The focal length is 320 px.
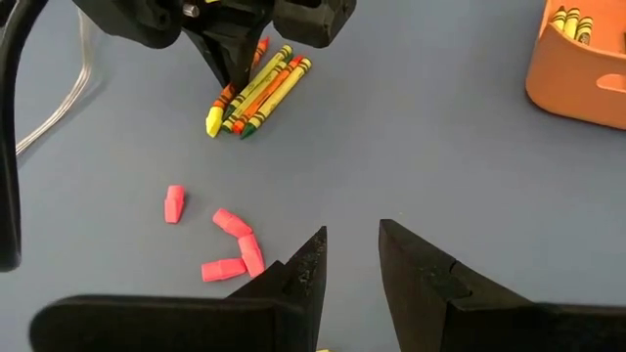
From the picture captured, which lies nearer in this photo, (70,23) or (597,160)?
(597,160)

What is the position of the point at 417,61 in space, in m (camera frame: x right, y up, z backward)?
(0.084, 0.098, -0.262)

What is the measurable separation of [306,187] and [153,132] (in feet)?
0.469

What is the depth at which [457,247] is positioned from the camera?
0.607 ft

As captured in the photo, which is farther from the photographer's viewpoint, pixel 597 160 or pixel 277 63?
pixel 277 63

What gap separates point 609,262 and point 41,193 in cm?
38.3

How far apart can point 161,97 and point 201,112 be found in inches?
1.86

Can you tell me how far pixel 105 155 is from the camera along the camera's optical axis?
0.837ft

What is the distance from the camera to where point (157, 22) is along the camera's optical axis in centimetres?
14.9

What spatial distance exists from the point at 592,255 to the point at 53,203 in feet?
1.180

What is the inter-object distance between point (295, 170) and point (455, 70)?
0.151 m

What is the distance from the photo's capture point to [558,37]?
176 millimetres

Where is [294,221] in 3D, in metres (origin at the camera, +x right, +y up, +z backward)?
(-0.014, -0.027, -0.206)

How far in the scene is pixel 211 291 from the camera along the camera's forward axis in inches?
7.50

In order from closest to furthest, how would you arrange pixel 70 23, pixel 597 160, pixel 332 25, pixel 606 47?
1. pixel 332 25
2. pixel 597 160
3. pixel 606 47
4. pixel 70 23

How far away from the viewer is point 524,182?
19.9 cm

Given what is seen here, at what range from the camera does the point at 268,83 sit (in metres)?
0.262

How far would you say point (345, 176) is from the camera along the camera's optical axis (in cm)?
21.7

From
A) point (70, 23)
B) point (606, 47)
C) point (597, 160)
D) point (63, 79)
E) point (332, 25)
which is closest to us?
point (332, 25)

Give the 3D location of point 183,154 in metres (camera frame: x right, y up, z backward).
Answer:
(-0.103, 0.020, -0.246)

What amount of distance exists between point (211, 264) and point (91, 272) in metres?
0.088

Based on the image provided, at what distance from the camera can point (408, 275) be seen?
0.248 ft

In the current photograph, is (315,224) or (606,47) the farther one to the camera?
(606,47)
